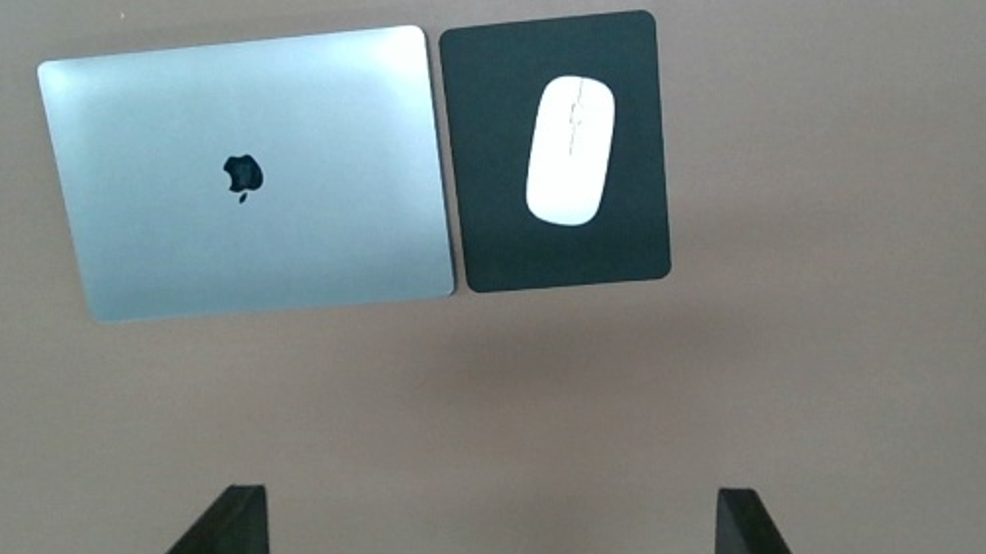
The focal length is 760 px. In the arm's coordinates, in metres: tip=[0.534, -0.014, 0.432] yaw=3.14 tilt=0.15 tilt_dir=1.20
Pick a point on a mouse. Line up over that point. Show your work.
Mouse: at (570, 148)
Spot straight below the gripper: (559, 171)
Offset right in the picture ≈ 0.009 m
Offset up in the picture ≈ 0.018 m
Picture right, in the arm's axes = (cos(yaw), sin(yaw)) = (cos(3.14), sin(3.14)) = (-1.000, 0.002)
Picture up, in the arm's axes = (-sin(yaw), cos(yaw)) = (-0.002, -1.000)
Move = offset right * picture right + offset up * picture up = 0.009 * (-1.000, 0.002) + 0.018 * (-0.002, -1.000) = (-0.009, -0.018) m
New position = tip + move = (0.534, -0.014) + (-0.009, -0.018) = (0.525, -0.032) m
Length of the move = sqrt((-0.009)^2 + (-0.018)^2) = 0.02012 m
Lined up before the move (within 0.02 m)? 0.02012 >= 0.02, so no
